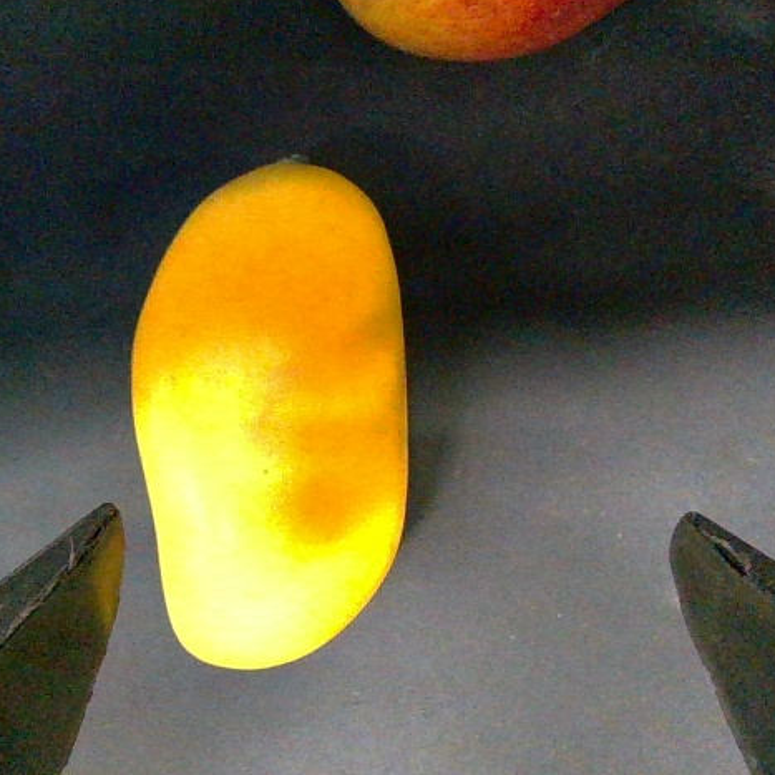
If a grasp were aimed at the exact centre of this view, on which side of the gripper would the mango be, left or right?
left
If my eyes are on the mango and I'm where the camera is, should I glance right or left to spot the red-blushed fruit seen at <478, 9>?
right
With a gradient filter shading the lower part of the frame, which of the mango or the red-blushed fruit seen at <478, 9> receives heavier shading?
the mango
